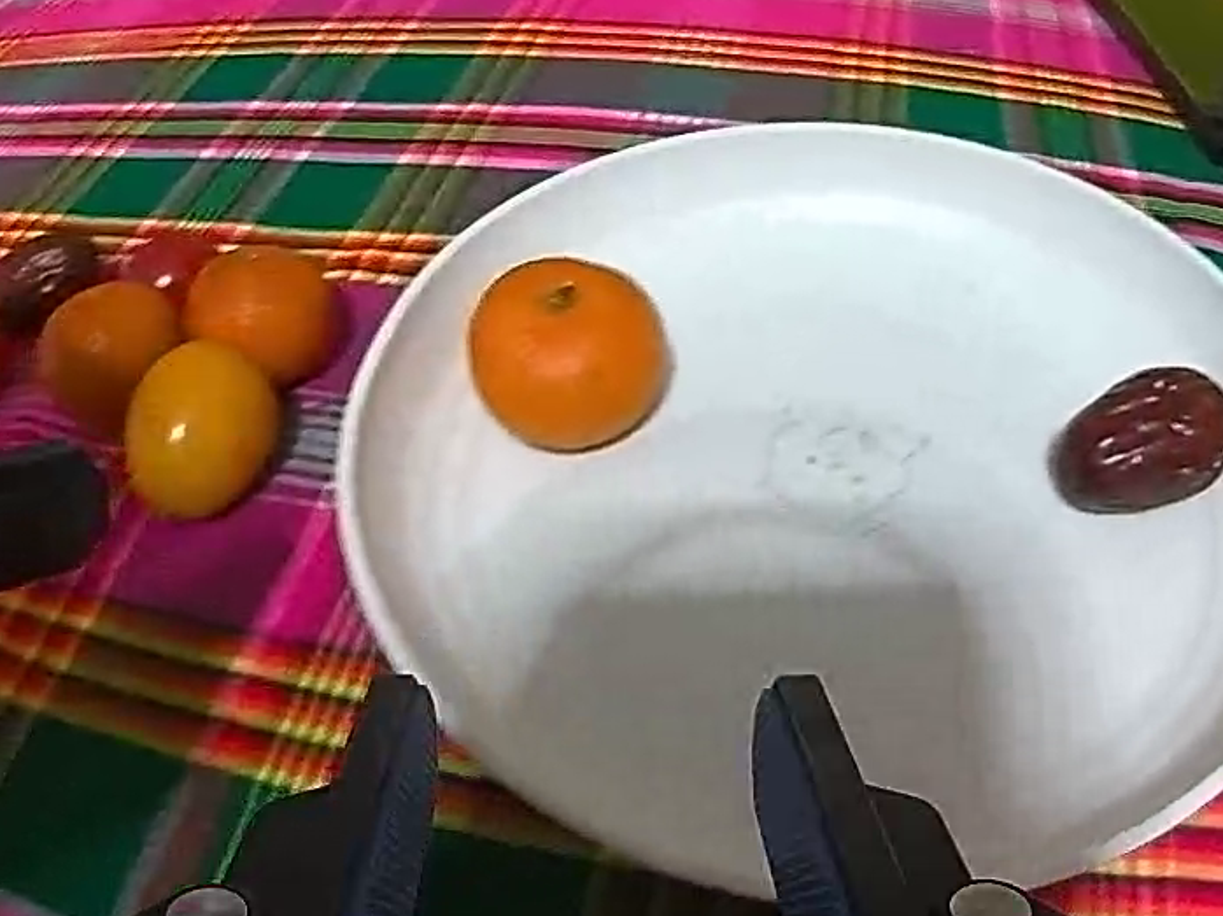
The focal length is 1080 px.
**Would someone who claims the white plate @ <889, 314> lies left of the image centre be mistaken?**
yes

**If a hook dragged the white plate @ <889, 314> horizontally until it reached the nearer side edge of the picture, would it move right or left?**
right

